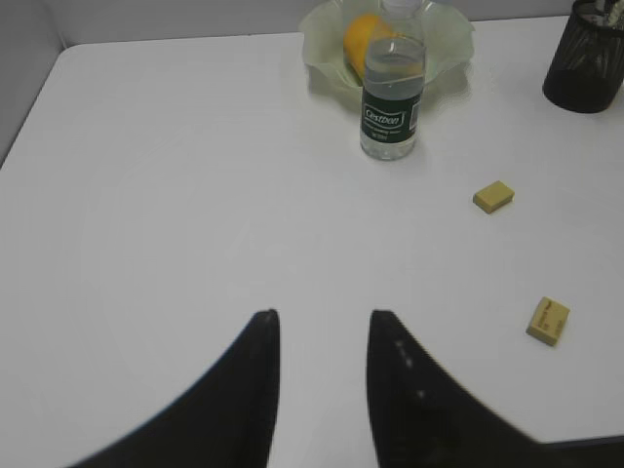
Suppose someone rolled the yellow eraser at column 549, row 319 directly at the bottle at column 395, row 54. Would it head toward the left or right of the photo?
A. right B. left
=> B
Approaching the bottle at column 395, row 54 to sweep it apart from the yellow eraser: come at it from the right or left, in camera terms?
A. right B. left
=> A
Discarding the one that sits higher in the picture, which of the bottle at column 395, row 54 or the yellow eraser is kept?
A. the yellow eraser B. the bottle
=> A
